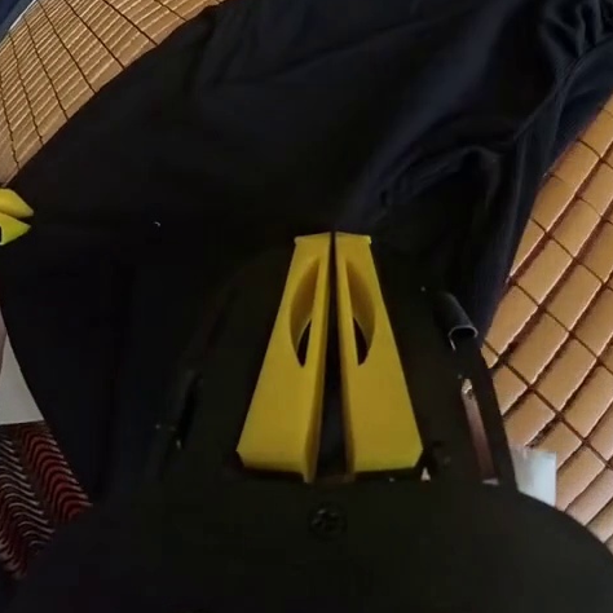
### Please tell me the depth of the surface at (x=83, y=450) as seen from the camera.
Roughly 23.4 centimeters.

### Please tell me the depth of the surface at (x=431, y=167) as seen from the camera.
Roughly 19.7 centimeters.

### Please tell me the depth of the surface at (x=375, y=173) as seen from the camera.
Roughly 20.1 centimeters.

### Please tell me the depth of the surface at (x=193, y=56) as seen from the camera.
Roughly 24.5 centimeters.

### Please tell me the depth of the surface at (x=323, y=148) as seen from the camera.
Roughly 21.5 centimeters.

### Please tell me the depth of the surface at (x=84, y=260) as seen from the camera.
Roughly 24.9 centimeters.

